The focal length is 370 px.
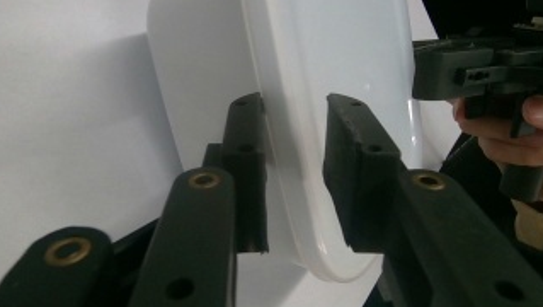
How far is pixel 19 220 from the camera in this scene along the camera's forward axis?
114 mm

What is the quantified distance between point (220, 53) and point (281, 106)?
0.095 feet

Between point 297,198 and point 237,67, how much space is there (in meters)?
0.045

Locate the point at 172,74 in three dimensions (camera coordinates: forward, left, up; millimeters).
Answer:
(141, 38, 31)

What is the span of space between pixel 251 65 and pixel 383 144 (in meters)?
0.050

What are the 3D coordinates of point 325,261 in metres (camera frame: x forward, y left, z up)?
(0.117, -0.017, -0.034)

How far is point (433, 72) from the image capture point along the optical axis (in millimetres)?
179

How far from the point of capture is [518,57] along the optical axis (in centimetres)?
17.9

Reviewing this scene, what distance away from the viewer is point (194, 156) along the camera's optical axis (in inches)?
5.88

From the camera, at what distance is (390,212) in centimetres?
7.8

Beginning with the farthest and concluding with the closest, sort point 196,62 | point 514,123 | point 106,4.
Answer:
point 514,123, point 106,4, point 196,62

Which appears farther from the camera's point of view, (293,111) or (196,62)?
(196,62)

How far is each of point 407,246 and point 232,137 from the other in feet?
0.142

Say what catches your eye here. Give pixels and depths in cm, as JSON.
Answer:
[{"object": "container", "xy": [319, 33], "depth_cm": 12.2}]

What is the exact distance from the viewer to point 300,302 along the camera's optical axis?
0.192 metres

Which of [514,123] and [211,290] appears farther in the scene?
[514,123]

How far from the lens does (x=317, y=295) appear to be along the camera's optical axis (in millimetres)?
203

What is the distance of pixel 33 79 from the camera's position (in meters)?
0.126
